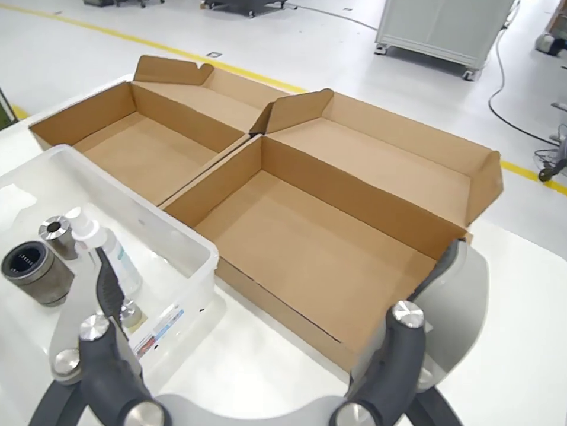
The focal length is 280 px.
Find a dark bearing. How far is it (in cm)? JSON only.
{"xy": [37, 274], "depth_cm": 29.9}
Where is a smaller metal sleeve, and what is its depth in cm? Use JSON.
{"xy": [56, 233], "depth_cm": 34.9}
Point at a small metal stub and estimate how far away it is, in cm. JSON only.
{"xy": [133, 311], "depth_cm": 30.7}
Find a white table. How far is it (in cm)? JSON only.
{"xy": [516, 295], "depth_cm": 35.5}
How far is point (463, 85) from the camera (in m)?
2.136
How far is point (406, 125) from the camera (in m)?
0.524
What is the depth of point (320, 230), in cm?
41.7
